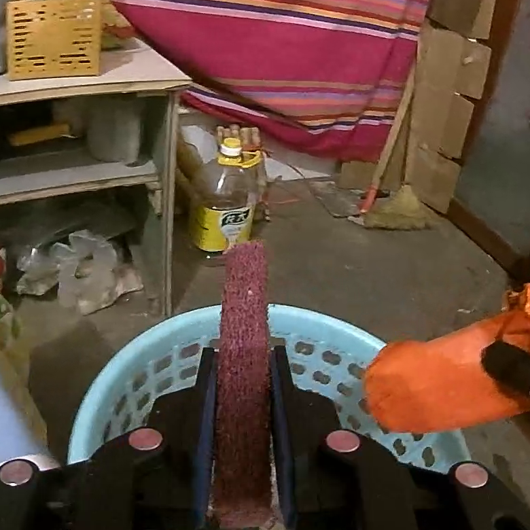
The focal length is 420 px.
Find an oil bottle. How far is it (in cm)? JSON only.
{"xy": [221, 222], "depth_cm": 104.1}
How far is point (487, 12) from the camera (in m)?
1.114
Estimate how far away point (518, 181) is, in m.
1.231
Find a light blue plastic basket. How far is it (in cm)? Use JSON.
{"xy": [331, 354], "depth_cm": 32.2}
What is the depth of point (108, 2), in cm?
66.8
